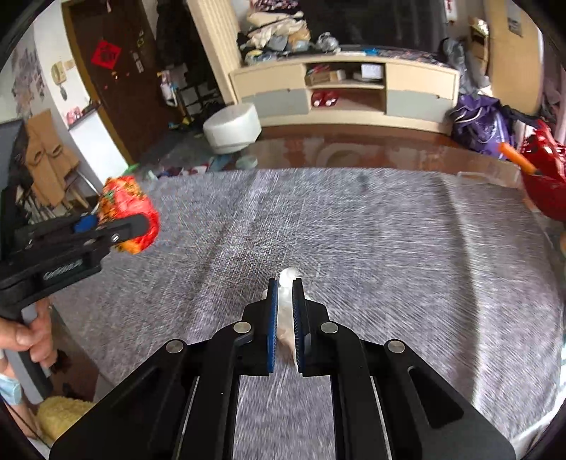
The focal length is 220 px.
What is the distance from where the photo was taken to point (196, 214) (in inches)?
13.24

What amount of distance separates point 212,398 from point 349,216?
258mm

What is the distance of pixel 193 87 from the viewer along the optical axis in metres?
1.58

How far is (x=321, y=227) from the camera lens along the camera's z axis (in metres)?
0.27

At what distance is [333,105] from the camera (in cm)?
127.7

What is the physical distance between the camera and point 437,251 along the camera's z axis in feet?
0.69

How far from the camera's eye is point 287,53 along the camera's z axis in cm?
116.3

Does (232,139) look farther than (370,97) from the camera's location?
No

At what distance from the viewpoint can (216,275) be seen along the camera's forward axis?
25.0 centimetres

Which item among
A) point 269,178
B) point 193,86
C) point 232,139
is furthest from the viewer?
point 193,86

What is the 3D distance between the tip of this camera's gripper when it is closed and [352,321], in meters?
0.10

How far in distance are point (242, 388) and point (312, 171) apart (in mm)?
313

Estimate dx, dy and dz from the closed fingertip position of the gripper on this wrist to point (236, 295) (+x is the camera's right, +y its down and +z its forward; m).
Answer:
(-0.052, 0.032, 0.101)

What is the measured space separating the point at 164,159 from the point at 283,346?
5.883ft

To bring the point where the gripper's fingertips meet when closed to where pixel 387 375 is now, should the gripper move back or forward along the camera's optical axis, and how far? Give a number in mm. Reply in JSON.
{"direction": "back", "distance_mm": 77}

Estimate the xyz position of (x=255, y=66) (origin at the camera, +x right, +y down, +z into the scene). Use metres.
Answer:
(-0.178, -1.090, 1.115)

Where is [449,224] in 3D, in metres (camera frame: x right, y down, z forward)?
(0.219, -0.011, 0.223)

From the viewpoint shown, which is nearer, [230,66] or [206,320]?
[206,320]

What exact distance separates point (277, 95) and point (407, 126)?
2.912 feet

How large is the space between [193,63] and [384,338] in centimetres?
217.6

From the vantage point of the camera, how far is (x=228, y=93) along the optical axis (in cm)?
124.3

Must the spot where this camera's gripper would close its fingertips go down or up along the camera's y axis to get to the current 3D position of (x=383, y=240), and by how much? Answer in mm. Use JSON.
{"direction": "up", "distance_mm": 28}

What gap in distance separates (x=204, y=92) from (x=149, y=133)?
2.468 feet

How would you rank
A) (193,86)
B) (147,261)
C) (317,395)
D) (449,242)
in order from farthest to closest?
(193,86)
(147,261)
(449,242)
(317,395)

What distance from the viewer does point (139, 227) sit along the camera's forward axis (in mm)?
148

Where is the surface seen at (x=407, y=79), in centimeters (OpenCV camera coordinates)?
(74.1, -91.0, 88.4)

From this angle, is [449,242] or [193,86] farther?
[193,86]
